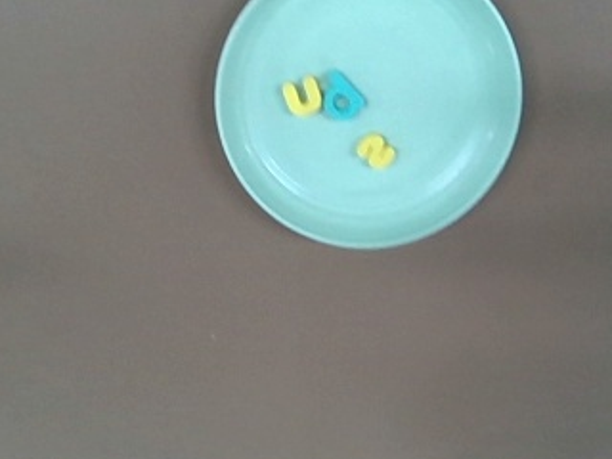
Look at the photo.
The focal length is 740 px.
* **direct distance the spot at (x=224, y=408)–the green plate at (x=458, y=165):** 26.6 cm
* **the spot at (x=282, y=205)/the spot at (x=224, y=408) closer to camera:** The spot at (x=282, y=205)
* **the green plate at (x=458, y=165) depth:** 50.5 cm
